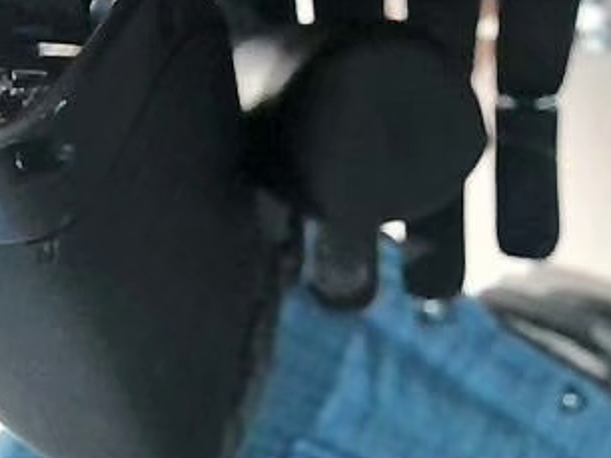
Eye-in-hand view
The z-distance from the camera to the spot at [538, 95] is 0.131 m.
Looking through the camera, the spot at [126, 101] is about 0.066 m away.
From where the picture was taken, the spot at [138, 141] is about 0.068 m away.
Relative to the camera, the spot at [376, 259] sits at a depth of 0.159 m.
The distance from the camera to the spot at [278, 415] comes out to 0.256 m.
